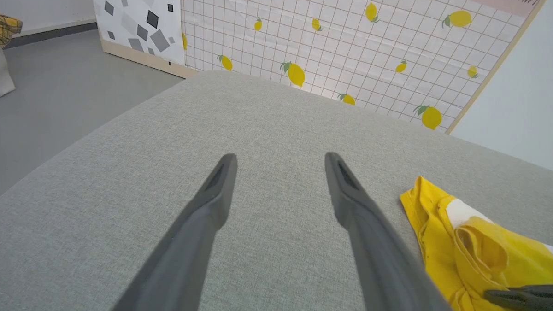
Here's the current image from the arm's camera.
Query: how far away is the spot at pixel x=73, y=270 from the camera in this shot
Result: around 7.0 in
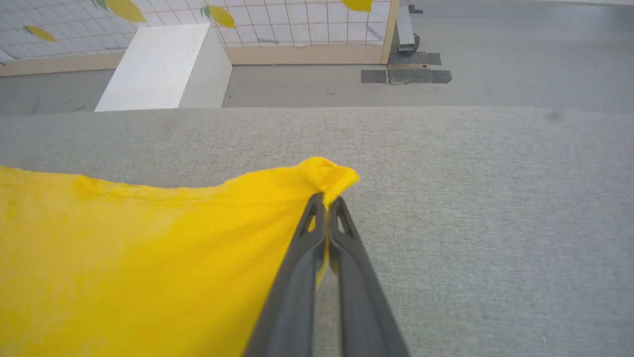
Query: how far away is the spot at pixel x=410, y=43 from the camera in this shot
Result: around 25.5 in
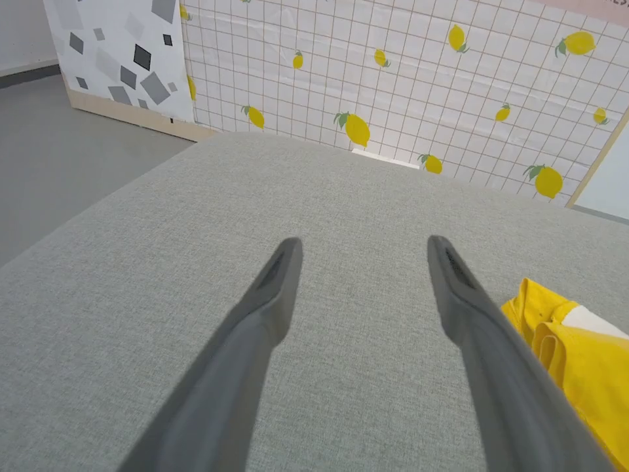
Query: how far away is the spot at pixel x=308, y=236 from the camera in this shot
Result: around 12.4 in
